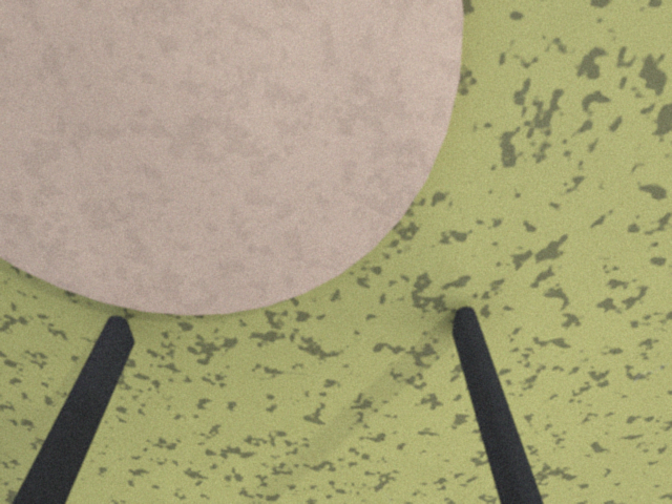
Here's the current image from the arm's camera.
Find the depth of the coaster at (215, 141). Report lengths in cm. 8.2 cm
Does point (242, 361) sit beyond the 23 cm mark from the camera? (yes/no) no
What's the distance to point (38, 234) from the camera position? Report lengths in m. 0.094 m
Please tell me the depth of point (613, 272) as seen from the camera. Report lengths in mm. 100 mm
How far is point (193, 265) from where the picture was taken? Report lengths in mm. 97 mm
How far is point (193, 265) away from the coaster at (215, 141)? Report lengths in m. 0.027 m
